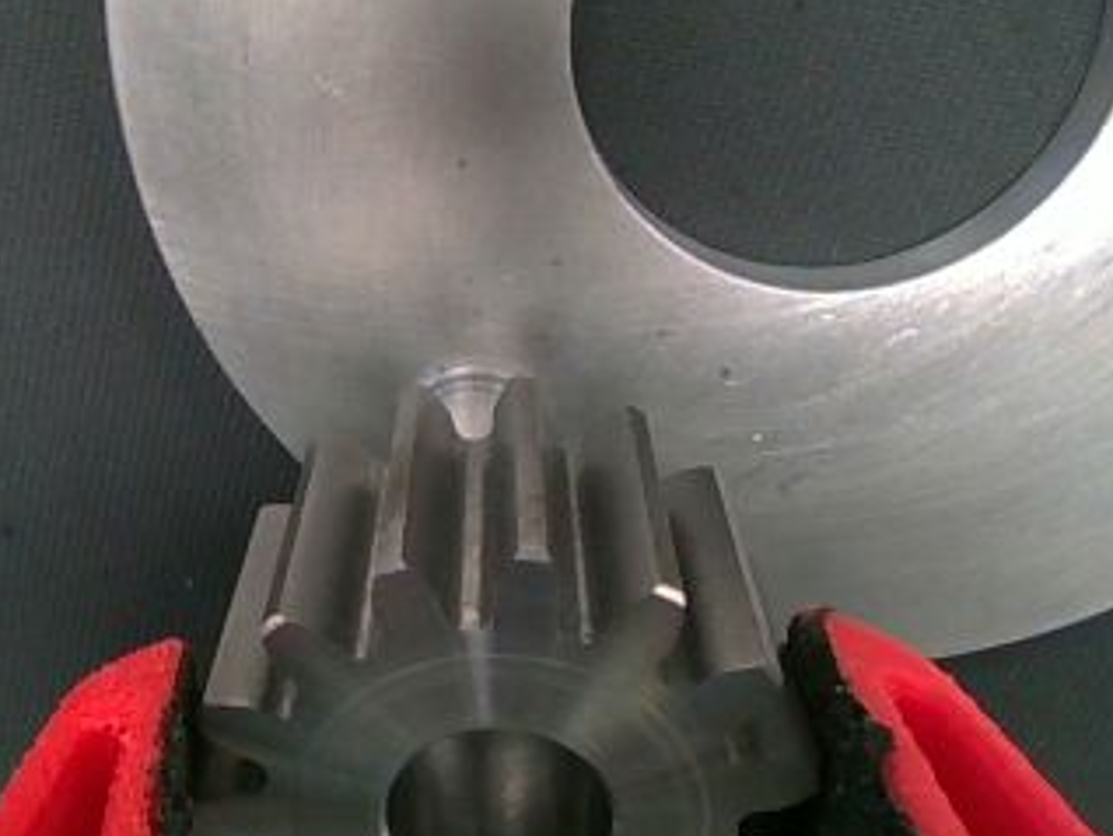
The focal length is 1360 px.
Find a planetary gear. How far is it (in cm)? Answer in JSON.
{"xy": [502, 760], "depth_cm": 9.3}
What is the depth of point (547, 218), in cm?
13.0
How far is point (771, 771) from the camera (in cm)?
8.7
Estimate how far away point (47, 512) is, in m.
0.153
